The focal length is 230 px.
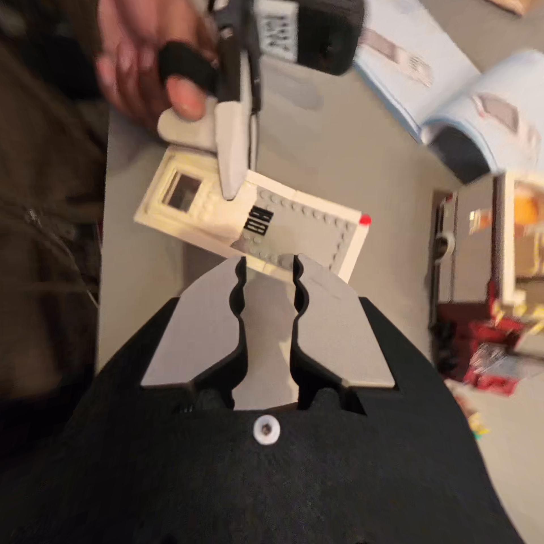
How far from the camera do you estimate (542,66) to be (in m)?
0.23

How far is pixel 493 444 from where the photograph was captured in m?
0.22

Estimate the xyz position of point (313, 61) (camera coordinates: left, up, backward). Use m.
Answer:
(-0.035, 0.178, -0.193)

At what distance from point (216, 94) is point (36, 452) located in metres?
0.30

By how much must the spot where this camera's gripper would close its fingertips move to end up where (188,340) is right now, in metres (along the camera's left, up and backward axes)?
(0.027, -0.031, 0.069)

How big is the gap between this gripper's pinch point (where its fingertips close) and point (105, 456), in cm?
11.2

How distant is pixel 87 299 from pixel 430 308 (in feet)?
1.07

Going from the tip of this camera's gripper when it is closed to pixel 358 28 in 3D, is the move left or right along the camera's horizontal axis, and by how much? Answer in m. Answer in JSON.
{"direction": "right", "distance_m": 0.062}

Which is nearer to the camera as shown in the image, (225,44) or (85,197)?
(225,44)

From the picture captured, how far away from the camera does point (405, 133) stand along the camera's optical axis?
26.0 centimetres

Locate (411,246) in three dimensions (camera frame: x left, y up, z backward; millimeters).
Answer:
(-148, 27, -242)

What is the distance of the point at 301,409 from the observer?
20.4cm

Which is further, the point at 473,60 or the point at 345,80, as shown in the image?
the point at 473,60

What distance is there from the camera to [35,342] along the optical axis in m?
0.17

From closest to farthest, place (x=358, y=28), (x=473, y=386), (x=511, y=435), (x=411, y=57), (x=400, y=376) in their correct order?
1. (x=400, y=376)
2. (x=358, y=28)
3. (x=473, y=386)
4. (x=511, y=435)
5. (x=411, y=57)

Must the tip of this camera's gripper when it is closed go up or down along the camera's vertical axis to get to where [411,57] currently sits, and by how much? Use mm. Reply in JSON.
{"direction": "up", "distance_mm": 243}

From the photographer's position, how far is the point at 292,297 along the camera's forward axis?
0.22m

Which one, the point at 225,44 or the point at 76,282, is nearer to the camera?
the point at 225,44

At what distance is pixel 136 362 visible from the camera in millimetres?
68

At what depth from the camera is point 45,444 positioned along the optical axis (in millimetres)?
183

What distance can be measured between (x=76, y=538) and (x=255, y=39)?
263 mm

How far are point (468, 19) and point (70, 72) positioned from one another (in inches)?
20.40

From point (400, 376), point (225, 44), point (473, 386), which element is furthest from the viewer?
point (473, 386)

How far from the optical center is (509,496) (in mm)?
213

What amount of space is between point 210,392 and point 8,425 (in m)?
0.22

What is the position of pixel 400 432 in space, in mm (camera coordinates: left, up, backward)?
(-30, -37, -53)

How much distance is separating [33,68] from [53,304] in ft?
1.04
